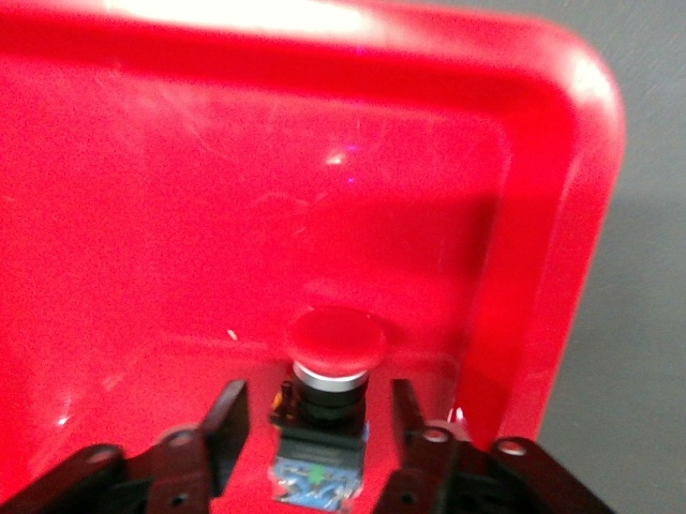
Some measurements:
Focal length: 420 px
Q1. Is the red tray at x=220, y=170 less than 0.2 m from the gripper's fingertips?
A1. Yes.

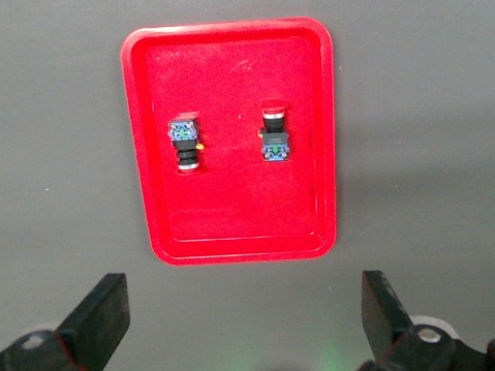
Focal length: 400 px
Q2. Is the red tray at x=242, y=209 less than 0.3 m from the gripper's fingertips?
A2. No.

